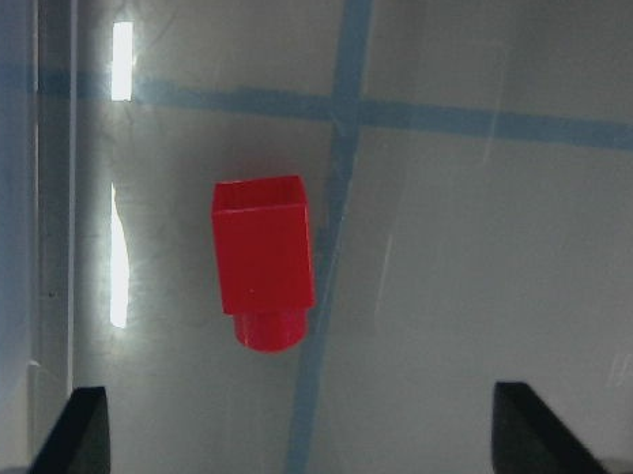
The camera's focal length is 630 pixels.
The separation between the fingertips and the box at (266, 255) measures 0.050 metres.
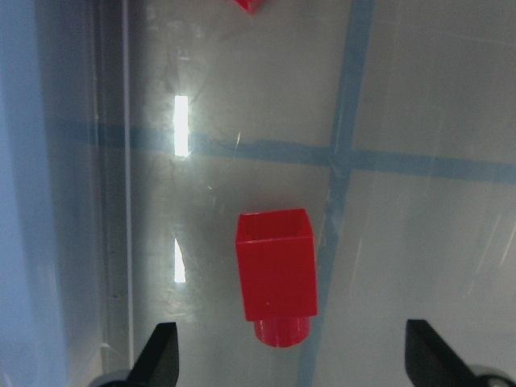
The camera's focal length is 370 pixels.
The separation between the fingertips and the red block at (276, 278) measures 0.028 metres.
